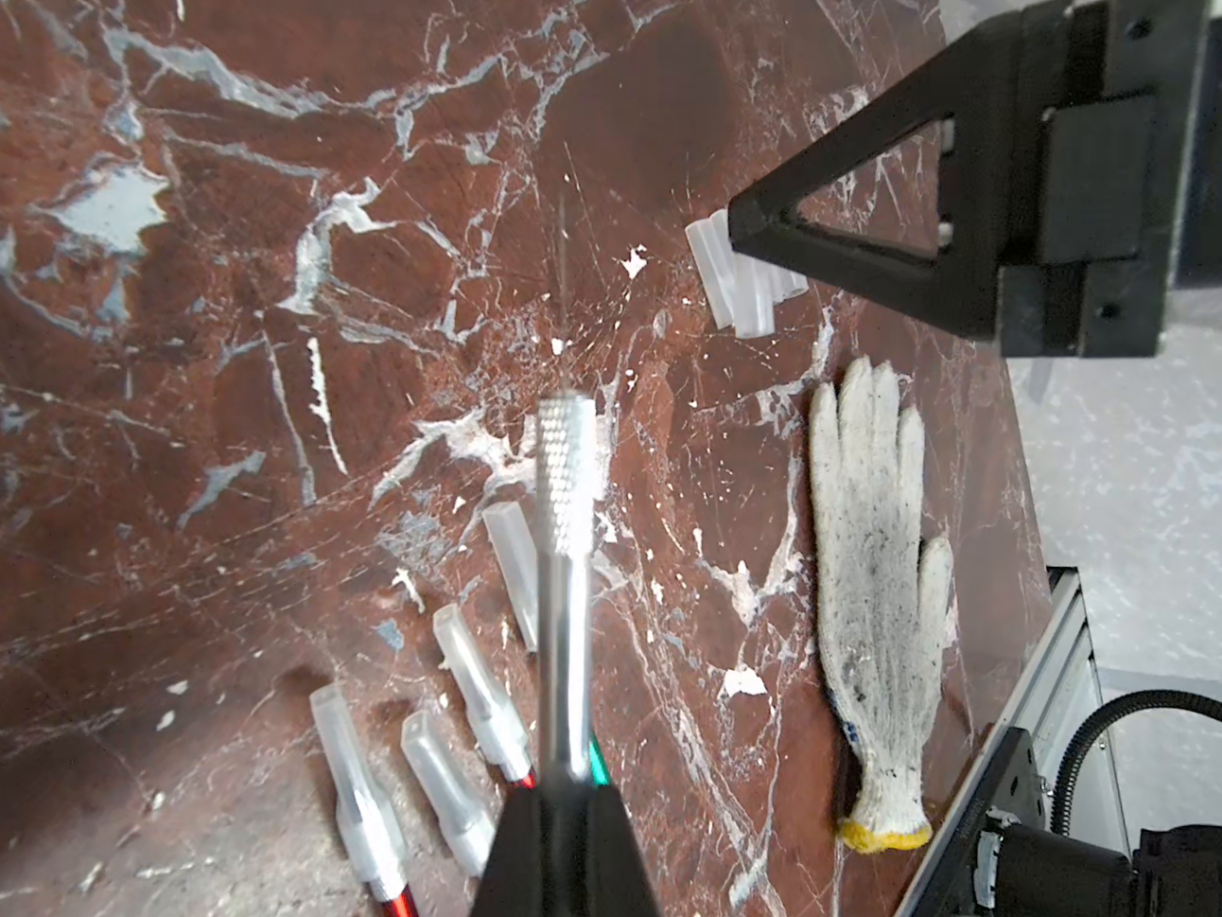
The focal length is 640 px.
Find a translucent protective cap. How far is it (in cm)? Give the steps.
Position in the image: (361, 805)
Edges: (317, 690), (395, 897)
Size in pixels = sqrt((395 - 317)^2 + (897 - 690)^2) = 221 px
Real size: about 4.9 cm
Distance from the camera = focal length * real size / size in pixels = 640 * 4.9 / 221 = 14.2 cm
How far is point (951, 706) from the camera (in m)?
0.376
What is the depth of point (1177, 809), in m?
0.574
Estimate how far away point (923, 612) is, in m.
0.350
